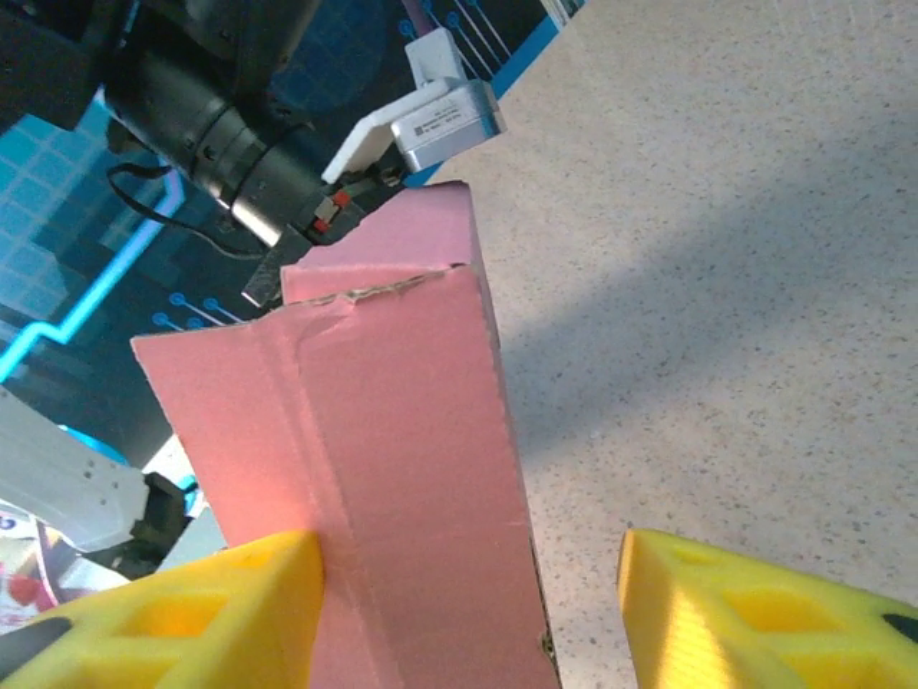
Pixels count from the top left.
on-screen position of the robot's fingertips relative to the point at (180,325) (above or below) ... Below.
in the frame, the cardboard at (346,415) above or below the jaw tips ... Above.
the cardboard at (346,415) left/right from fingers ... Left 0.7 in.
